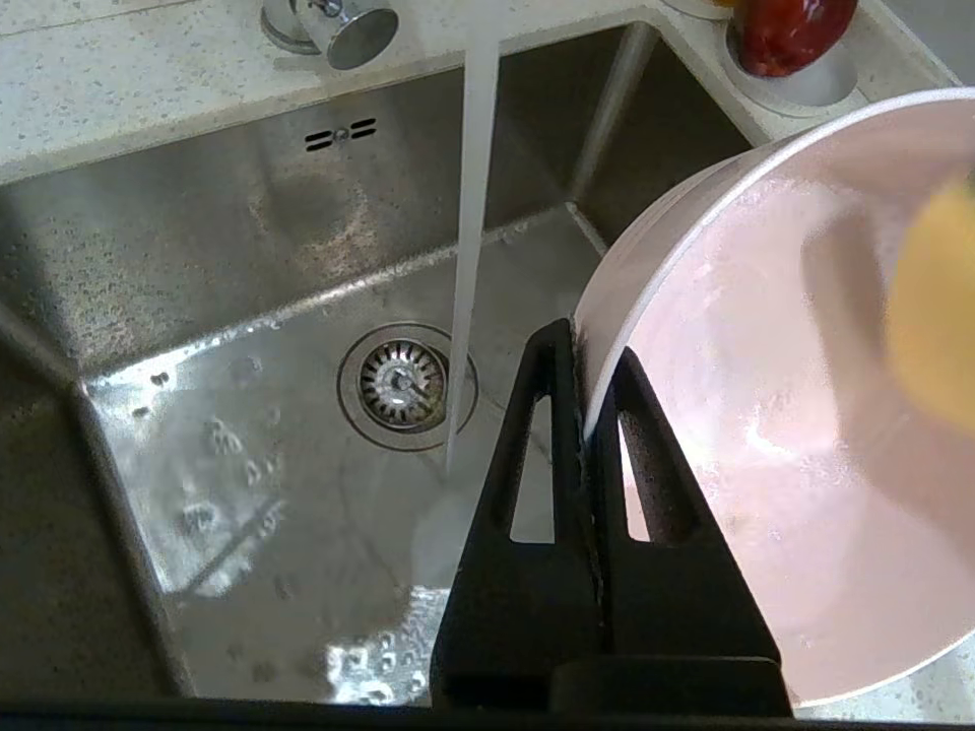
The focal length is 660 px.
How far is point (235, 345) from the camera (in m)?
0.549
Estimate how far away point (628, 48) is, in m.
0.499
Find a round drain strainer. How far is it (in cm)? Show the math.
Location: (392, 379)
Edge pixels: (391, 448), (395, 324)
Apparent size = sqrt((395 - 391)**2 + (448 - 324)**2) = 124 px
Physical size ~ 11.1 cm
Depth = focal length * physical size / apparent size = 660 * 11.1 / 124 = 59.1 cm
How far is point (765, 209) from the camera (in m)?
0.161
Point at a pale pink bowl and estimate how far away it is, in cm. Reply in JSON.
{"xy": [894, 526], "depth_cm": 16.9}
